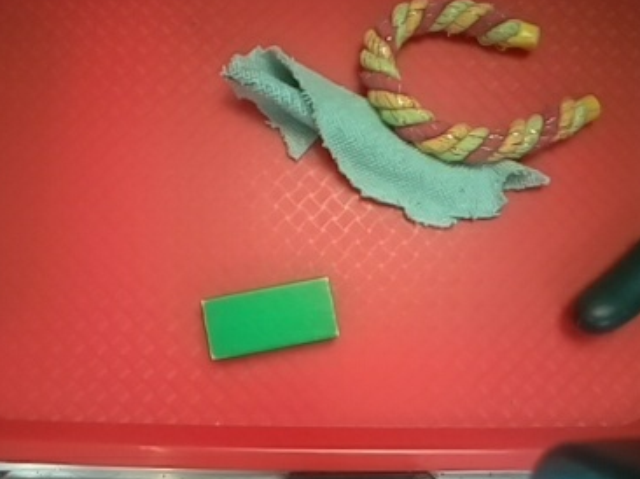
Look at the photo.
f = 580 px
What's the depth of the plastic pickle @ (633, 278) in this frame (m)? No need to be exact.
roughly 0.28 metres
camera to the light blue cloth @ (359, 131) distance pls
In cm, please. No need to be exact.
roughly 28 centimetres
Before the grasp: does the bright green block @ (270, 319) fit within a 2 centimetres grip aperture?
no
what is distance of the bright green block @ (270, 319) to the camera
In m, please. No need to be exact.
roughly 0.28 metres
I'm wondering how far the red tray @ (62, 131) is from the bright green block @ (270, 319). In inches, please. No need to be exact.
roughly 6 inches
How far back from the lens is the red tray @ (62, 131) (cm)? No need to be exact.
roughly 30 centimetres
